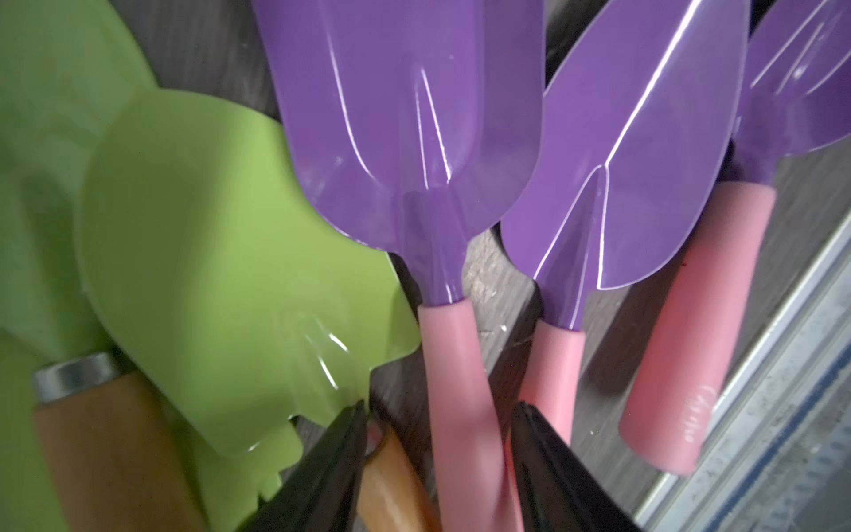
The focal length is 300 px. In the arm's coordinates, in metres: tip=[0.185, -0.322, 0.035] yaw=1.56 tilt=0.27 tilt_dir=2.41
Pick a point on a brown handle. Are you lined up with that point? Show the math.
Brown handle: at (107, 446)
Spot straight below the gripper: (433, 424)
Offset right in the image ≈ -0.085 m
Offset up in the image ≈ 0.010 m, ignoring height (the point only appears below the landing spot because of the viewpoint)
Image right, in the arm's axes = (cos(yaw), sin(yaw)) = (cos(1.56), sin(1.56)) = (0.011, 1.000)
Image up, in the arm's axes = (-sin(yaw), cos(yaw)) = (-1.000, 0.011)
Move = offset right * image right + offset up * image up = -0.085 * (0.011, 1.000) + 0.010 * (-1.000, 0.011) = (-0.011, -0.085) m
New position = tip + move = (0.185, -0.322) + (-0.011, -0.085) = (0.174, -0.407) m
Length of the move = sqrt((-0.011)^2 + (-0.085)^2) = 0.086 m
Lined up (within 0.02 m)? 0.086 >= 0.02, so no
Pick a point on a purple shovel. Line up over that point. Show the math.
Purple shovel: at (409, 85)
Spot straight below the gripper: (433, 424)
Offset right in the image ≈ -0.004 m
Offset up in the image ≈ 0.095 m
Image right, in the arm's axes = (cos(yaw), sin(yaw)) = (cos(1.56), sin(1.56)) = (0.011, 1.000)
Image up, in the arm's axes = (-sin(yaw), cos(yaw)) = (-1.000, 0.011)
Move = offset right * image right + offset up * image up = -0.004 * (0.011, 1.000) + 0.095 * (-1.000, 0.011) = (-0.095, -0.003) m
New position = tip + move = (0.185, -0.322) + (-0.095, -0.003) = (0.090, -0.325) m
Length of the move = sqrt((-0.095)^2 + (-0.003)^2) = 0.095 m
Lined up before the move (within 0.02 m)? 0.095 >= 0.02, so no
